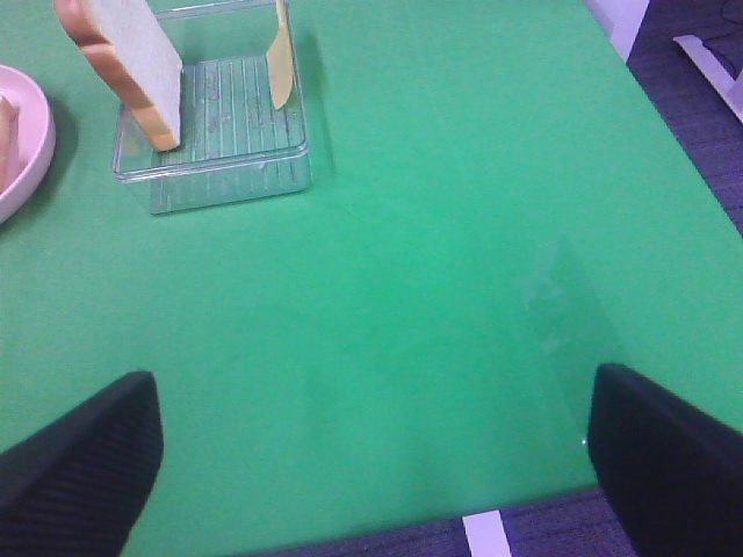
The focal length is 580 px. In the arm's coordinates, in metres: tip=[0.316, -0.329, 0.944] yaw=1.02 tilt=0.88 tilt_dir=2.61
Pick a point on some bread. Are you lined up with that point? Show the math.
Bread: at (129, 64)
Where the gripper would land if lowered vertically: (368, 515)
Error right in the image ≈ -0.163 m
Error up in the image ≈ 0.280 m
Image right, in the arm's axes = (cos(yaw), sin(yaw)) = (cos(1.02), sin(1.02)) = (0.523, 0.852)
Image up, in the arm's axes = (-sin(yaw), cos(yaw)) = (-0.852, 0.523)
Move = error right · image right + error up · image up = -0.163 · (0.523, 0.852) + 0.280 · (-0.852, 0.523) = (-0.324, 0.008) m
New position = tip + move = (0.316, -0.329) + (-0.324, 0.008) = (-0.008, -0.321) m
Distance to move = √((-0.324)² + 0.008²) = 0.324 m
Lined up (within 0.02 m)? 0.324 ≥ 0.02, so no
